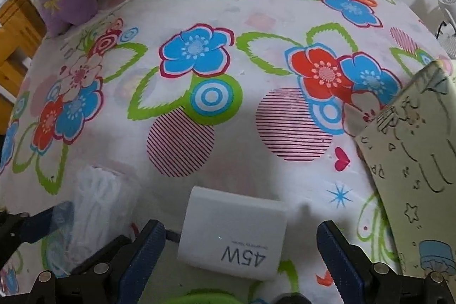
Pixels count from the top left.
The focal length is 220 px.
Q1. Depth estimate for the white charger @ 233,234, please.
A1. approx. 0.11 meters

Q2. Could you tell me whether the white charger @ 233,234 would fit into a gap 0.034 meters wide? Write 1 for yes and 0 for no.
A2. 0

